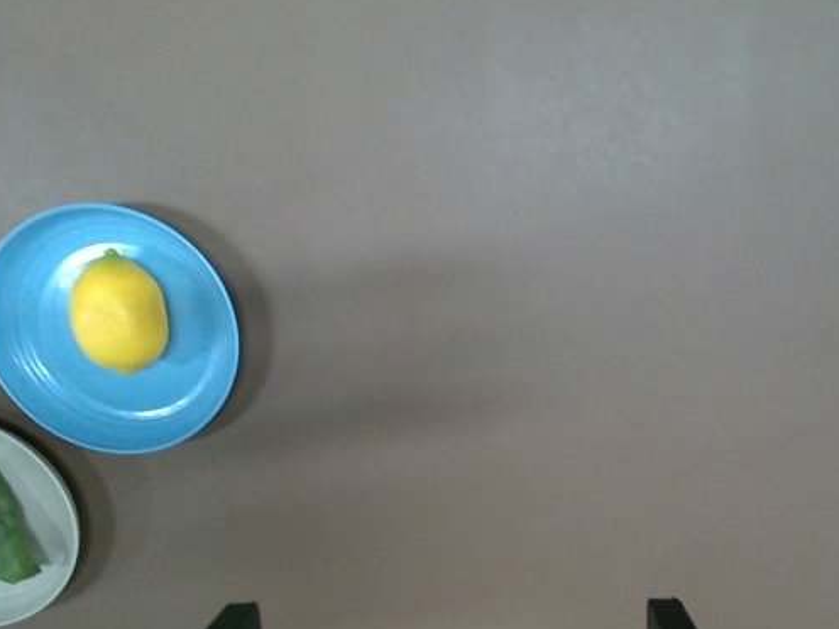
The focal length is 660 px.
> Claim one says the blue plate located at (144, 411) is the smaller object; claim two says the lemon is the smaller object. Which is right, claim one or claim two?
claim two
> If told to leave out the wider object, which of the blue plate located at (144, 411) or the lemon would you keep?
the lemon
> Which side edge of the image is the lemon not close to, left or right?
right
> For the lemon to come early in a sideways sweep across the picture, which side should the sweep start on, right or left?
left
